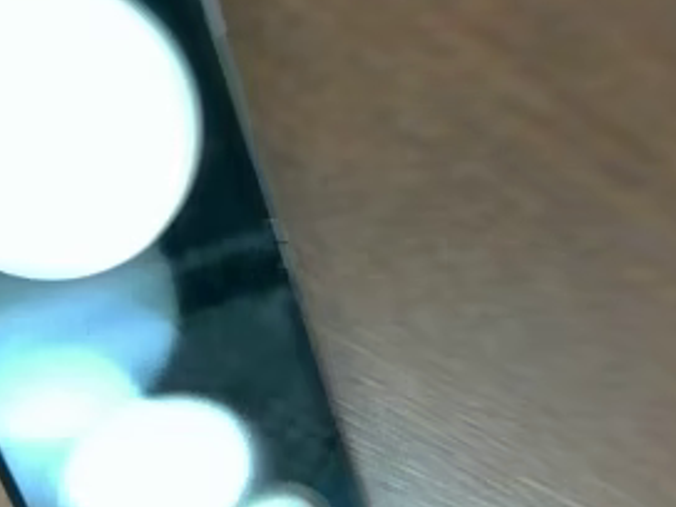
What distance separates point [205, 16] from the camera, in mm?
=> 152 mm
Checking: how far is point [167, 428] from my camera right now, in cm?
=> 16.8 cm
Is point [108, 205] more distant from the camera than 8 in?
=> no
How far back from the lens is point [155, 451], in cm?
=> 16.9 cm
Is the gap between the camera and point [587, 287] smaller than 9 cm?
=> no
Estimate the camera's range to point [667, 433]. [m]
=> 0.208 m
